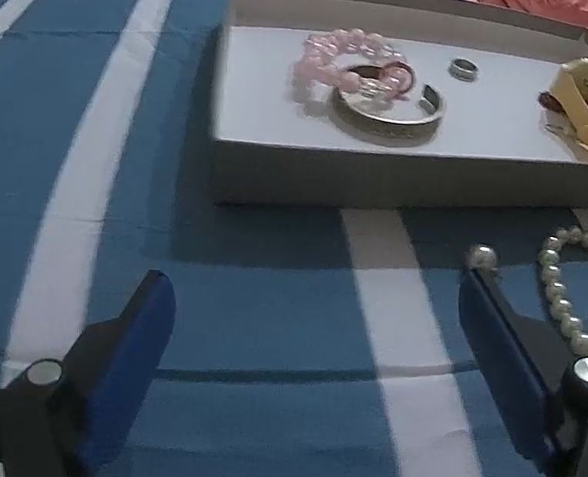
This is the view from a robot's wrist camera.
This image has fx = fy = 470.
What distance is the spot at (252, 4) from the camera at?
I'd estimate 12.5 inches.
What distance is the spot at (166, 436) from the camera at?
I'd estimate 5.4 inches.
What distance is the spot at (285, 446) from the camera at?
I'd estimate 5.5 inches.
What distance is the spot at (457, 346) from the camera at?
I'd estimate 6.7 inches.
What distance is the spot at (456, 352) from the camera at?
I'd estimate 6.6 inches.
